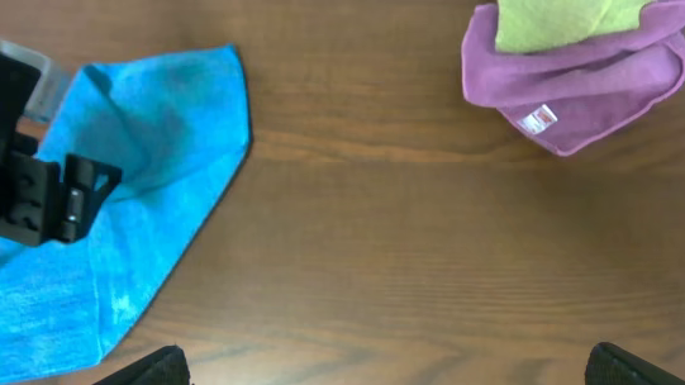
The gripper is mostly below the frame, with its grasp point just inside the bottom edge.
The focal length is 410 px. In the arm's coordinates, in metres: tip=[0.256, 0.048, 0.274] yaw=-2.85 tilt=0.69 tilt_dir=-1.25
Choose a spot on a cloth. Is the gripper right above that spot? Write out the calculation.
Cloth: at (133, 267)
Spot straight below the gripper: (389, 347)
Gap right in the image ≈ -0.240 m
Gap up in the image ≈ 0.069 m
Image right, in the arm's axes = (cos(yaw), sin(yaw)) = (cos(-2.85), sin(-2.85)) = (-0.958, -0.287)
Image up, in the arm's axes = (-sin(yaw), cos(yaw)) = (0.287, -0.958)
Move = gap right × image right + gap up × image up = -0.240 × (-0.958, -0.287) + 0.069 × (0.287, -0.958) = (0.250, 0.003) m
New position = tip + move = (0.256, 0.048) + (0.250, 0.003) = (0.506, 0.051) m
Length of the move = √(0.250² + 0.003²) = 0.250 m
Lined up (within 0.02 m)? 0.250 ≥ 0.02, so no
